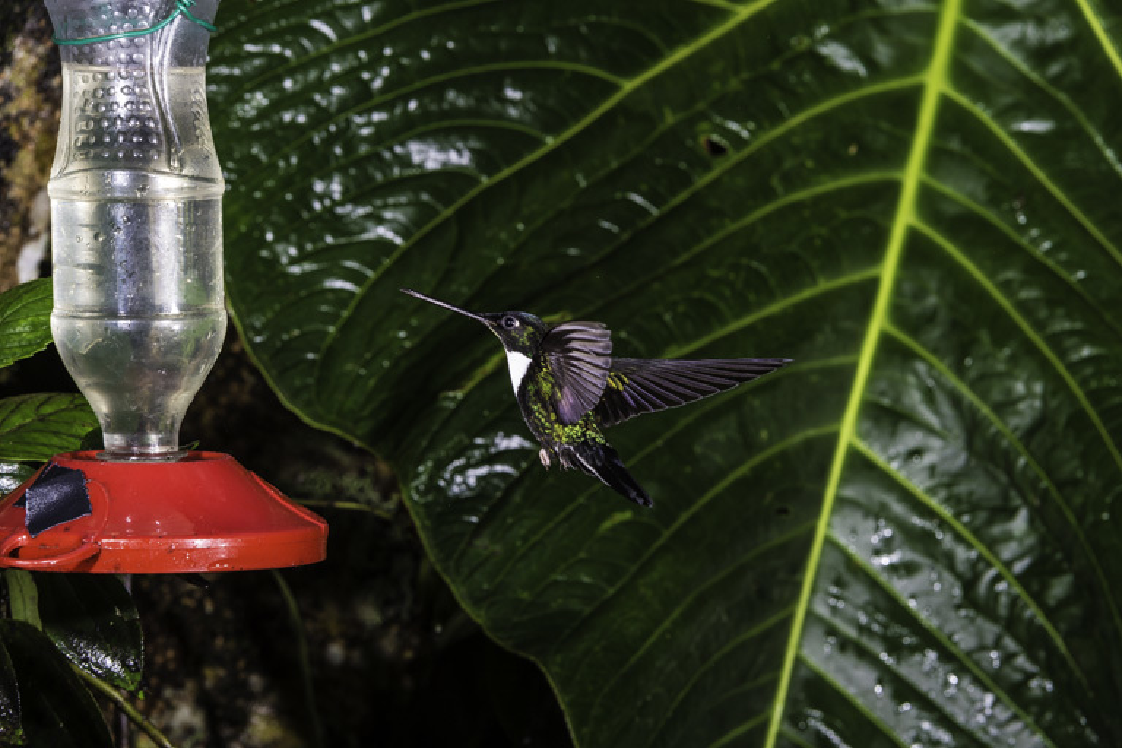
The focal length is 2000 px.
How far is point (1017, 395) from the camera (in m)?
0.865
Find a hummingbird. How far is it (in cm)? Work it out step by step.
Pixel: (596, 387)
Edge pixels: (403, 291), (786, 364)
Size in pixels = √((786 - 403)² + (364 - 291)²) = 390 px
True size ≈ 14.4 cm
Distance from the camera = focal length · true size / size in pixels = 2000 · 14.4 / 390 = 73.8 cm
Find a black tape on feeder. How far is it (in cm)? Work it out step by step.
Pixel: (54, 498)
Edge pixels: (25, 522), (85, 476)
Size in pixels = √((85 - 25)² + (522 - 476)²) = 76 px
True size ≈ 2.8 cm
Distance from the camera = focal length · true size / size in pixels = 2000 · 2.8 / 76 = 73.7 cm
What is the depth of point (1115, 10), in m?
0.881
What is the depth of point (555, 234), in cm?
88.1
